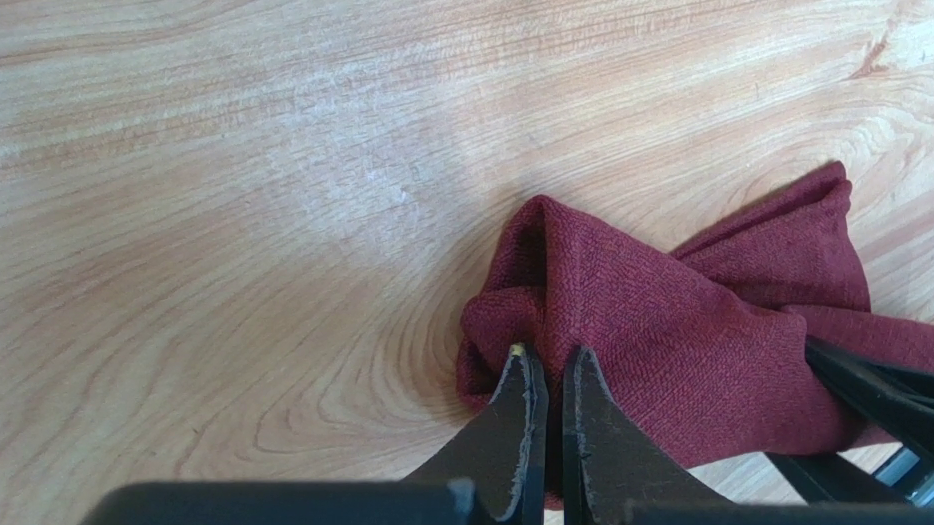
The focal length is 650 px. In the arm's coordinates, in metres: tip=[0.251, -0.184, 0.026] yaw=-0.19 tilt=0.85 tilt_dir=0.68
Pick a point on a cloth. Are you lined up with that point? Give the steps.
Cloth: at (695, 317)
Going straight down, the gripper lands at: (508, 338)
Gap right in the picture: about 0.046 m
Gap up in the picture: about 0.002 m
Picture right, in the arm's axes = (cos(yaw), sin(yaw)) = (cos(-0.19), sin(-0.19)) = (0.982, -0.189)
Picture up, in the arm's axes = (-sin(yaw), cos(yaw)) = (0.189, 0.982)
Move = gap right * picture right + gap up * picture up = 0.046 * (0.982, -0.189) + 0.002 * (0.189, 0.982) = (0.046, -0.007) m
New position = tip + move = (0.251, -0.184) + (0.046, -0.007) = (0.297, -0.191) m
Length of the move = sqrt(0.046^2 + (-0.007)^2) = 0.047 m
Lined up (within 0.02 m)? 0.047 >= 0.02, so no
